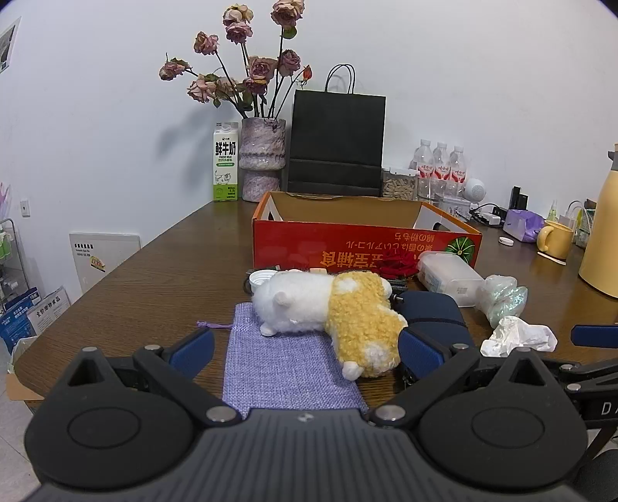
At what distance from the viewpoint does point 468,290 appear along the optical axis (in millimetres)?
303

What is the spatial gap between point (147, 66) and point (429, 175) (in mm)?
1015

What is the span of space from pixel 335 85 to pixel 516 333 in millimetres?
809

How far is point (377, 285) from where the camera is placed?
24.0 centimetres

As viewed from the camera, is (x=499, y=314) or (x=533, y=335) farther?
(x=499, y=314)

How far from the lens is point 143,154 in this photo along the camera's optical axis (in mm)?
846

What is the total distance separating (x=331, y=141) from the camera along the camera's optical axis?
72.7 cm

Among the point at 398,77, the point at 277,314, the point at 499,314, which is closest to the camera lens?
the point at 277,314

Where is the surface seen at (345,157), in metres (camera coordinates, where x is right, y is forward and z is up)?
(0.105, 0.739, 0.270)

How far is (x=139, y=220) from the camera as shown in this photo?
936 mm

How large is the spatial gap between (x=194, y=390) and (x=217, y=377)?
0.153 meters

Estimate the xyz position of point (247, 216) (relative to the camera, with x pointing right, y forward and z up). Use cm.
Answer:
(-13.6, 65.3, 9.7)

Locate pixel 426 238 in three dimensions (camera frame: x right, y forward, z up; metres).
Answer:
(0.158, 0.360, 0.026)

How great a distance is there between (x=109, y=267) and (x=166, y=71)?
815 mm

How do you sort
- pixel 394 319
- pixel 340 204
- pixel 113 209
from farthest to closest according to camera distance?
pixel 113 209 > pixel 340 204 > pixel 394 319

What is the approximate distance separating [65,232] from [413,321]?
4.569 feet

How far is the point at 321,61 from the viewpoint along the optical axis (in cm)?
72.9

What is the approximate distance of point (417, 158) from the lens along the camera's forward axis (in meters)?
0.812

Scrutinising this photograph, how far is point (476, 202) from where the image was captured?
2.688 feet

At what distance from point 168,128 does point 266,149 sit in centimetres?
39.2

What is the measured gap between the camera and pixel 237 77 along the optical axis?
2.470 feet

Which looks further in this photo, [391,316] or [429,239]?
[429,239]

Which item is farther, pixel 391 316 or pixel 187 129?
pixel 187 129
